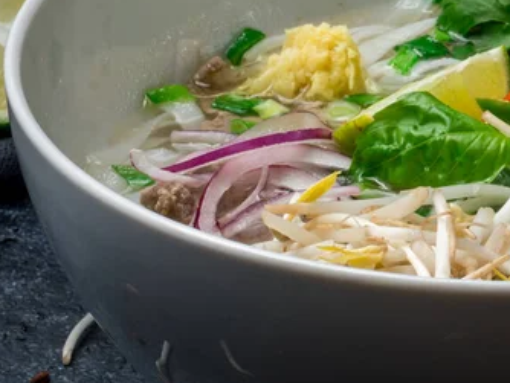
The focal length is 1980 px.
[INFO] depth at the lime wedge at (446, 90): 463 mm.
